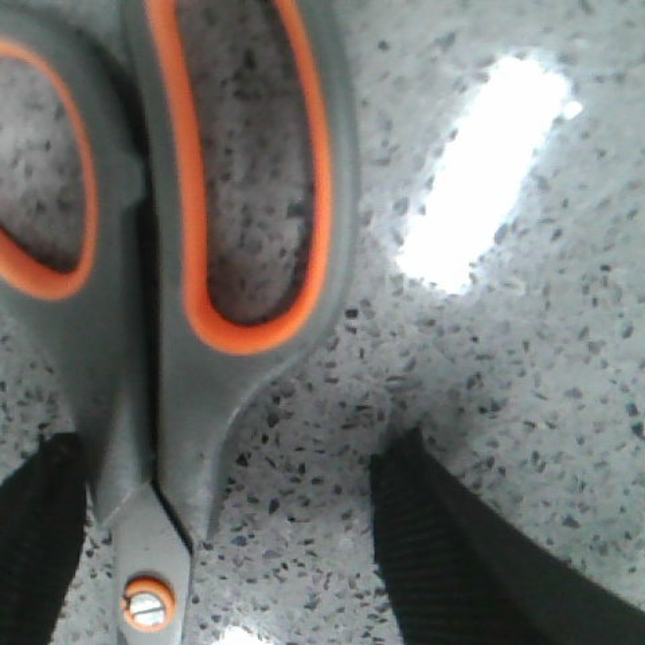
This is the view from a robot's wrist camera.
the scissors offset from fingertips: 0.6 inches left, 0.2 inches up, 0.2 inches forward.
